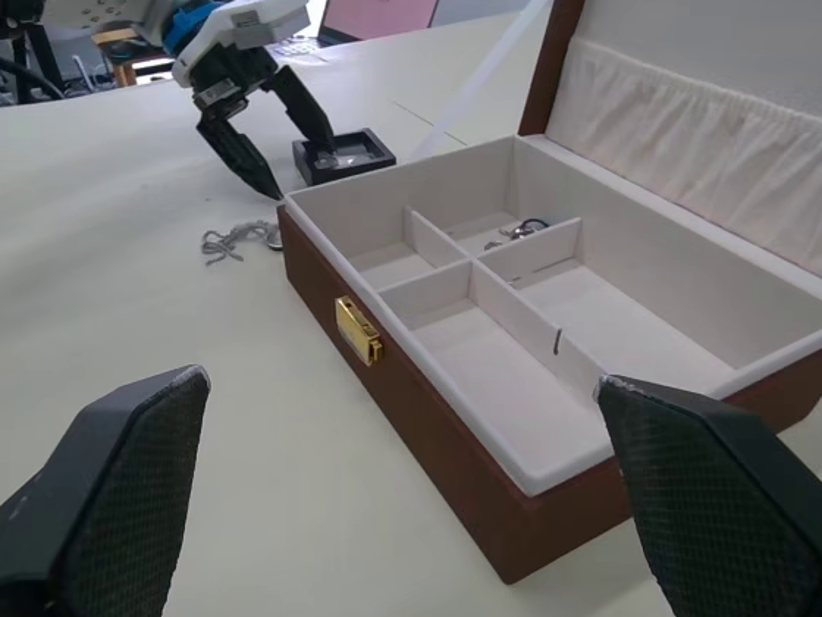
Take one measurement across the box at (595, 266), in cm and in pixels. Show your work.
Physical span ≈ 22.6 cm
Edges: (387, 415), (808, 115)
Apparent span = sqrt((808 - 387)^2 + (415 - 115)^2) = 517 px
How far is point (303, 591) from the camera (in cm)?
21.2
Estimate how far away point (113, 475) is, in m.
0.07
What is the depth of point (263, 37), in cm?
37.5
